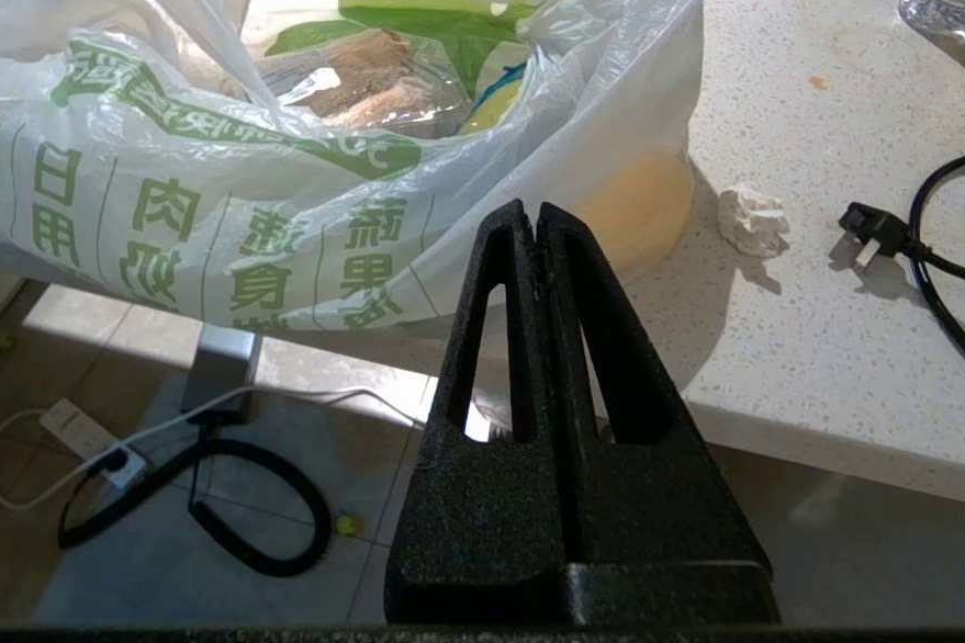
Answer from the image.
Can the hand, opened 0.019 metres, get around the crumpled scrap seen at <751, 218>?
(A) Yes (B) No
B
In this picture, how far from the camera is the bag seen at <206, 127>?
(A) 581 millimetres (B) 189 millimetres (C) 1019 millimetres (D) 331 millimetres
D
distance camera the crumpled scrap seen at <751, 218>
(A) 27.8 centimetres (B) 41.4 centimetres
B
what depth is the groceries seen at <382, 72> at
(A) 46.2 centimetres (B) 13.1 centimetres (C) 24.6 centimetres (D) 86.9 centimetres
A
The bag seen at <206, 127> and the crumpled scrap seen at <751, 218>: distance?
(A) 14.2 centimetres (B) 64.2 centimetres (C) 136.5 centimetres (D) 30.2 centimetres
D
